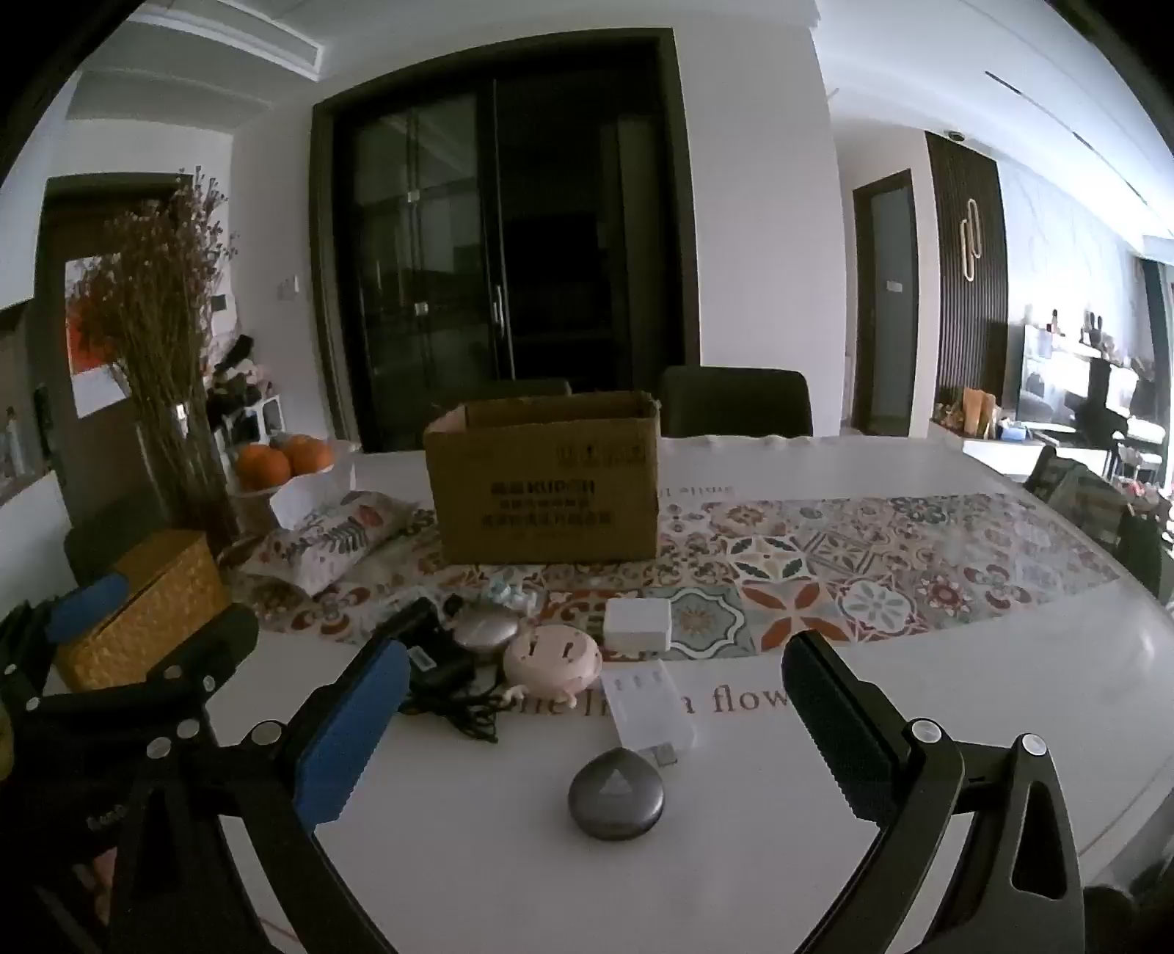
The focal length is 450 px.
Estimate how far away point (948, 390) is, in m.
2.164
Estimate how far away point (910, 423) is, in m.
2.559
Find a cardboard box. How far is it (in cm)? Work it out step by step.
Pixel: (532, 478)
Opposite edges: (431, 488), (656, 473)
Size in the image = √((656 - 431)² + (488 - 473)²) = 225 px
True size ≈ 22.1 cm
Distance from the camera = focal length · true size / size in the image = 450 · 22.1 / 225 = 44.2 cm
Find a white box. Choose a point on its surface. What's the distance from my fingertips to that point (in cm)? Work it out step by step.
Where the fingertips would meet: pixel (597, 630), depth ≈ 12.9 cm
White box: pixel (633, 624), depth ≈ 34.7 cm
Ahead = object depth - fingertip depth = 34.7 - 12.9 = 21.8 cm
Right of the fingertips ≈ 3.0 cm
Down from the fingertips ≈ 5.7 cm
Total distance = √(ahead² + right² + down²) = √(21.8² + 3.0² + 5.7²) = 22.7 cm
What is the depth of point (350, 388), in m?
1.769
